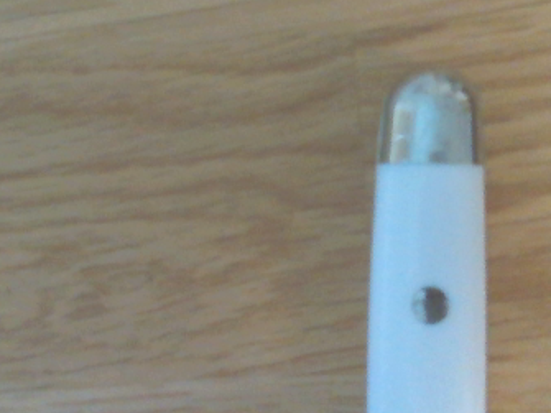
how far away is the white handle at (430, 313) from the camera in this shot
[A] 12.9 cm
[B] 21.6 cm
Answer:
A
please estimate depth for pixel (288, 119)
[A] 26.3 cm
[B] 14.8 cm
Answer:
B
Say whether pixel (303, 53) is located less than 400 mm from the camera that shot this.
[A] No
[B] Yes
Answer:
B
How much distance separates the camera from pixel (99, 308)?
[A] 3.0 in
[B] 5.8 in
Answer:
B
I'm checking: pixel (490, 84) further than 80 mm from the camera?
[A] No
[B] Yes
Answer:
B
